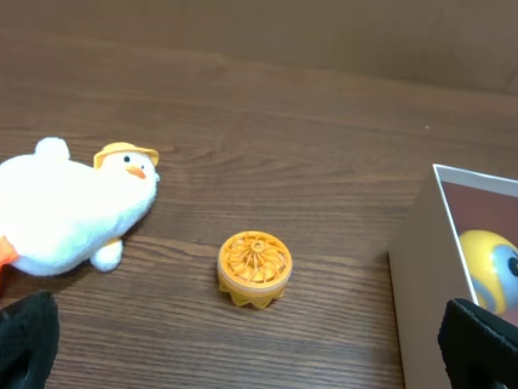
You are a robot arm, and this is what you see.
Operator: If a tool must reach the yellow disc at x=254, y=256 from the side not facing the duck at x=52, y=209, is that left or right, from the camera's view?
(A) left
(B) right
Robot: B
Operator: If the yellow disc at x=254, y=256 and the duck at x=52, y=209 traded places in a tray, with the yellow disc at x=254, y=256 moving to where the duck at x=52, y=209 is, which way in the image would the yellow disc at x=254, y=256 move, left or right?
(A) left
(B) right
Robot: A
